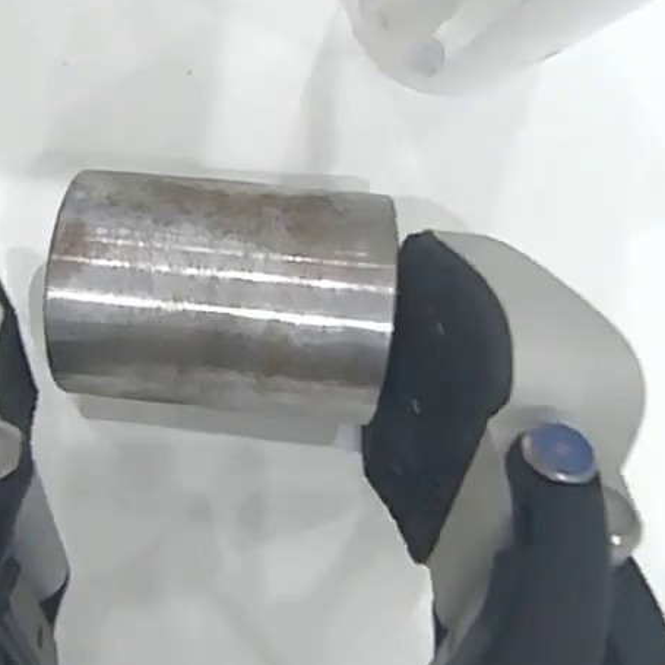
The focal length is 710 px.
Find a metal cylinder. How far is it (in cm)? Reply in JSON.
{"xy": [234, 297], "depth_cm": 10.6}
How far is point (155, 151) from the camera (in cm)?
13.8
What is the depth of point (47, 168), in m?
0.139
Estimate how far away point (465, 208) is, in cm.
13.5
